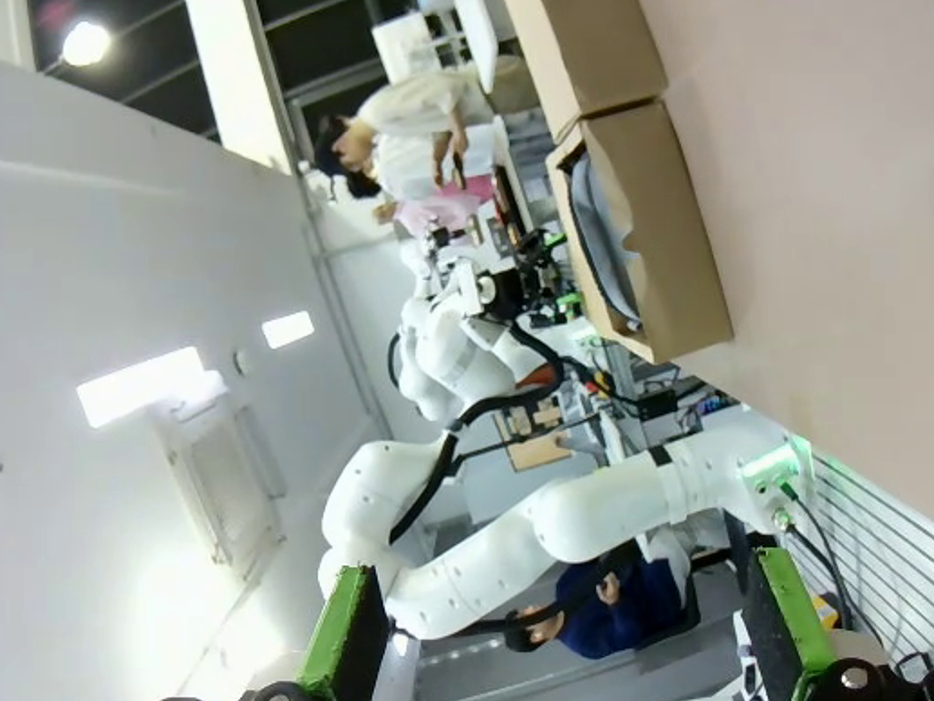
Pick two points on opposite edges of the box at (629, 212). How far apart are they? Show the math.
Real span ≈ 23.6 cm
Edge pixels: (603, 117), (670, 359)
Span in pixels = √((670 − 603)² + (359 − 117)²) = 251 px
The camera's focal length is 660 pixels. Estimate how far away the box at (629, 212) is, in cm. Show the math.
Depth = focal length × real span ÷ span in pixels = 660 × 23.6 ÷ 251 = 62.1 cm
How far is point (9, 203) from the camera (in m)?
1.819
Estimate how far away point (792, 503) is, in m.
0.884
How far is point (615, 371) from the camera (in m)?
2.383
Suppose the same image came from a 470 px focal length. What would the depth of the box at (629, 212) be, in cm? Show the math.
Depth = focal length × real span ÷ span in pixels = 470 × 23.6 ÷ 251 = 44.2 cm
